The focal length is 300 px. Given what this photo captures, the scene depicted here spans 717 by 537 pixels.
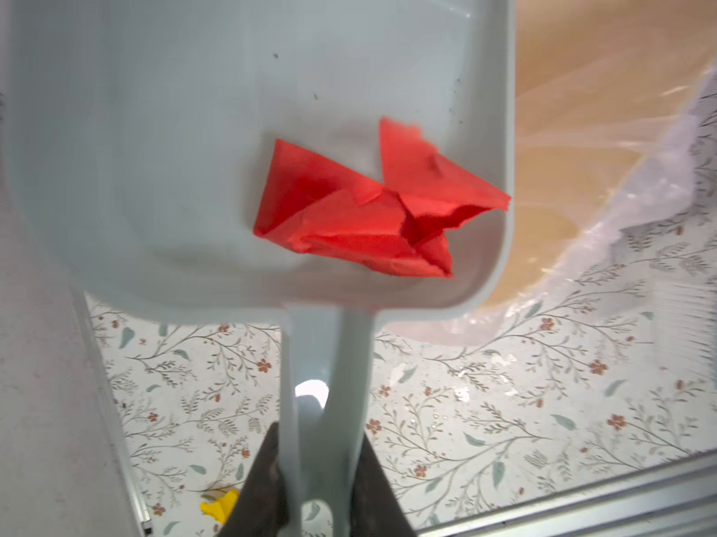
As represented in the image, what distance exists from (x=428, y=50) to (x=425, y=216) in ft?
0.181

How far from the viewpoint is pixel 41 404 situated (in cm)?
35.7

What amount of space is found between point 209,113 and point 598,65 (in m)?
0.189

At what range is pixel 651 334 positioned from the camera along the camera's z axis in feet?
1.356

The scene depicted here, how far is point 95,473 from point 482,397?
1.853ft

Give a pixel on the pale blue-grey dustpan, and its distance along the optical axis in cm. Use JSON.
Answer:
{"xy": [143, 162], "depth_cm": 7.1}

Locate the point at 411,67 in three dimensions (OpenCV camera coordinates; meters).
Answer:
(0.017, -0.066, 0.109)

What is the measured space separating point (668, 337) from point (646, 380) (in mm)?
53

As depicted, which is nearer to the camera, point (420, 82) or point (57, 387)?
point (420, 82)

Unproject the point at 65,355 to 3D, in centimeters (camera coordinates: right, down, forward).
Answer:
(-45.4, 12.7, 40.6)

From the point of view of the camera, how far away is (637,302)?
413 millimetres

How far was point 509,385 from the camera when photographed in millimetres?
410

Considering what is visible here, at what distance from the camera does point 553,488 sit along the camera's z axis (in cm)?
41.1

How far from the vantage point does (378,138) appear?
105 mm

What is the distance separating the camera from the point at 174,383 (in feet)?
1.306

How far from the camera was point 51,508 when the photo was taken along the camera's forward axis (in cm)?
33.6

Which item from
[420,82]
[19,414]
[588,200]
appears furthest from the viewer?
[19,414]

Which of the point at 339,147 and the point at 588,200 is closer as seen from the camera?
the point at 339,147
